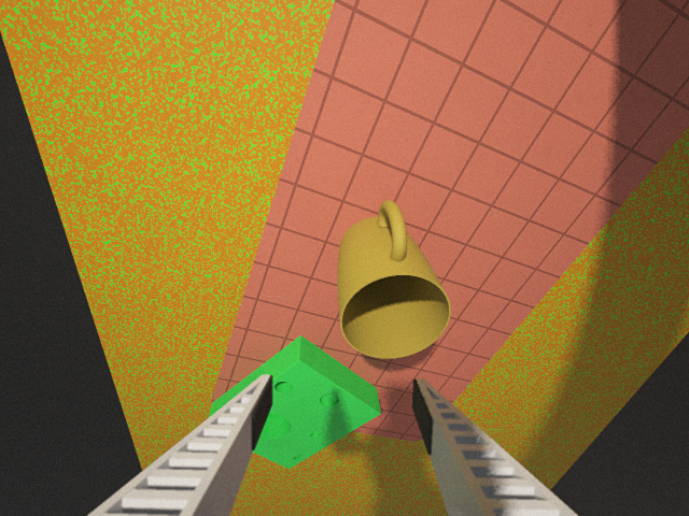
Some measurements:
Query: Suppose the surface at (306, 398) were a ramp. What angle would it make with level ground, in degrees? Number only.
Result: 0
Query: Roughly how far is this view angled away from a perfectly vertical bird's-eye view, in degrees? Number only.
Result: 31
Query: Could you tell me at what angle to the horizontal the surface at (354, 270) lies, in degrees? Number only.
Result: 89
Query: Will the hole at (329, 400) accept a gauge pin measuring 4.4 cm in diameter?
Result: no
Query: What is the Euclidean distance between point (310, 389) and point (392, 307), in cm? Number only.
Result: 14.2
